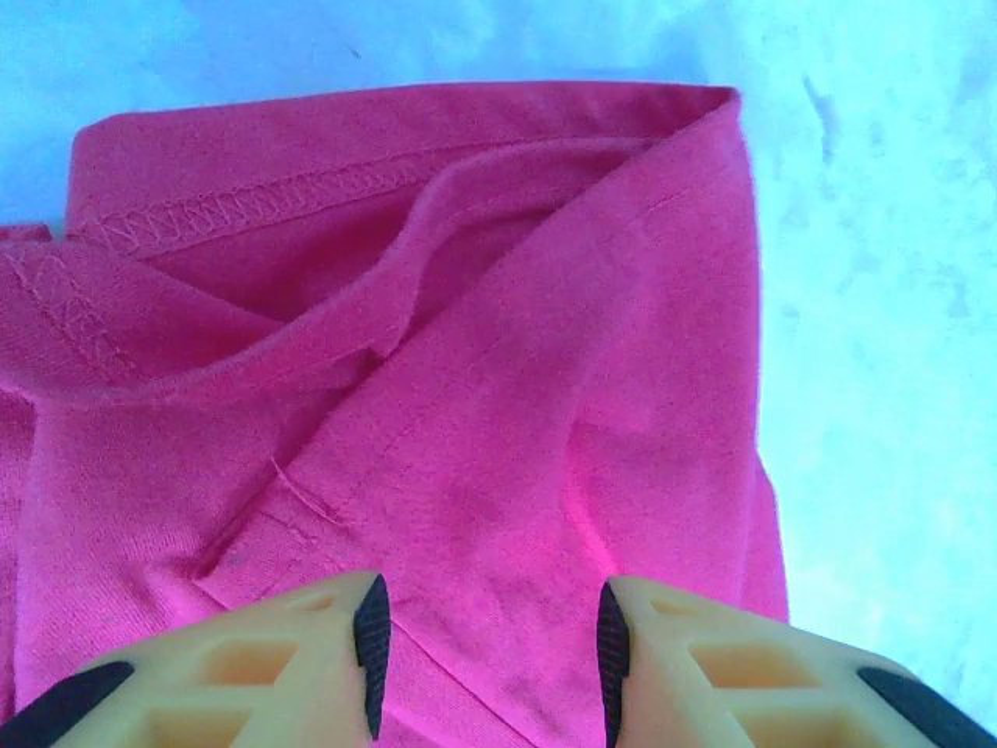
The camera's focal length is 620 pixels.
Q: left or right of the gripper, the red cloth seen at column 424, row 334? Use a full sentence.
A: In this image, the red cloth sits on the gripper's left.
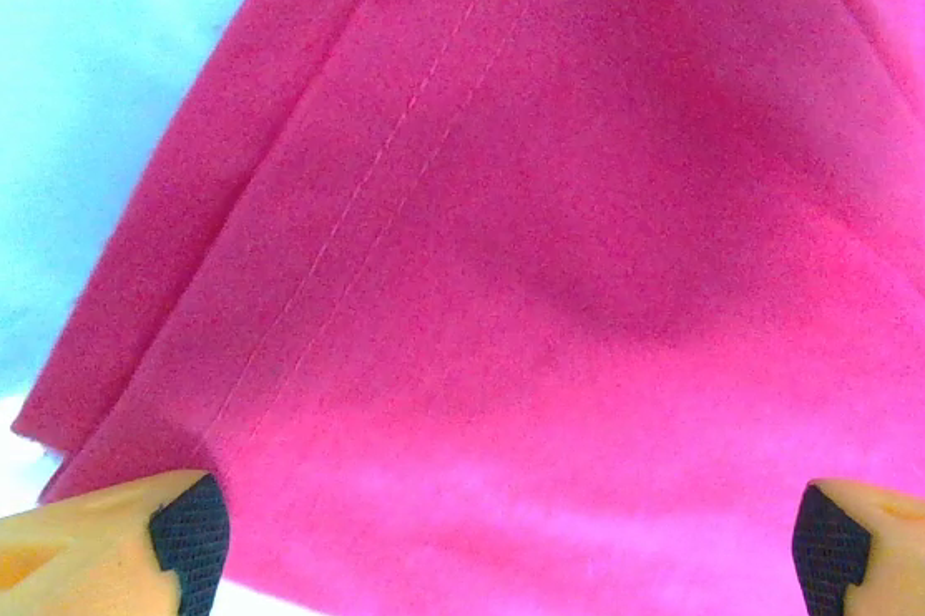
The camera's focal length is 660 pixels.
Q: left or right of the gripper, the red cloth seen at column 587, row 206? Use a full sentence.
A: In this image, the red cloth sits on the gripper's right.
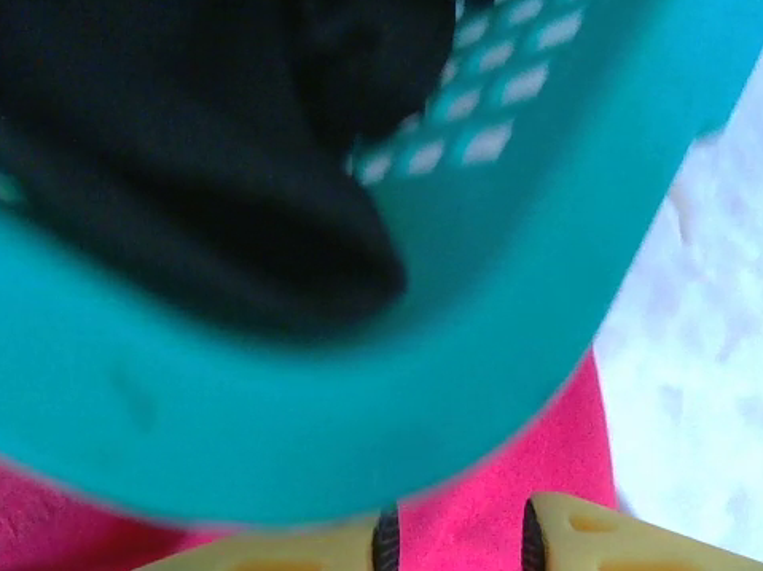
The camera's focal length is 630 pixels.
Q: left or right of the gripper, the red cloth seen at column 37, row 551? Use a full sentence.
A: In this image, the red cloth sits on the gripper's left.
